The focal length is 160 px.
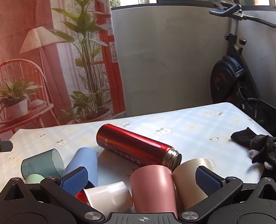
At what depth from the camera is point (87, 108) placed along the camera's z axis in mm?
1090

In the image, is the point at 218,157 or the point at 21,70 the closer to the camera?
the point at 218,157

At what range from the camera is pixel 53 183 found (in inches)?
3.09

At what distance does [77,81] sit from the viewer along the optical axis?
3.288ft

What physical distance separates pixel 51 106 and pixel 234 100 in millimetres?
1196

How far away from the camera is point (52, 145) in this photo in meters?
0.466

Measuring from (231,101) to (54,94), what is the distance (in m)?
1.181

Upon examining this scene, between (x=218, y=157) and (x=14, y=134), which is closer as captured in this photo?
(x=218, y=157)

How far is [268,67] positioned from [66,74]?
1445 mm

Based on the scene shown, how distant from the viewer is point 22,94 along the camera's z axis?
79.9 cm

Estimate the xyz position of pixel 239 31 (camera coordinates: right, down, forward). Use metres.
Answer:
(0.908, -0.773, 1.175)

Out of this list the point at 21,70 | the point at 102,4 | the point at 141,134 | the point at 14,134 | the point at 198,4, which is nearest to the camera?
the point at 141,134

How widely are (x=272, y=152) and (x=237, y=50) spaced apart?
0.947 m

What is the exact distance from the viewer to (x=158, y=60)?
137.1 centimetres

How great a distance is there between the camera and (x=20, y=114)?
2.686 feet

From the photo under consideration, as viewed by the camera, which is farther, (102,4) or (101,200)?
(102,4)

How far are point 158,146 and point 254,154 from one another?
0.756 feet

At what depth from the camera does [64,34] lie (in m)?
0.850

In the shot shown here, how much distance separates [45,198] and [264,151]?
1.295ft

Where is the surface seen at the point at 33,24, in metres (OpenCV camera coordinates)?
(-0.596, -0.515, 0.708)

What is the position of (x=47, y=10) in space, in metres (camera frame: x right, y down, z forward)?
(-0.533, -0.611, 0.723)

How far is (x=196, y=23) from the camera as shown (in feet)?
4.205

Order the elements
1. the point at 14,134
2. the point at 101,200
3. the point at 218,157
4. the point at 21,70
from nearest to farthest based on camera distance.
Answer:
the point at 101,200 < the point at 218,157 < the point at 14,134 < the point at 21,70
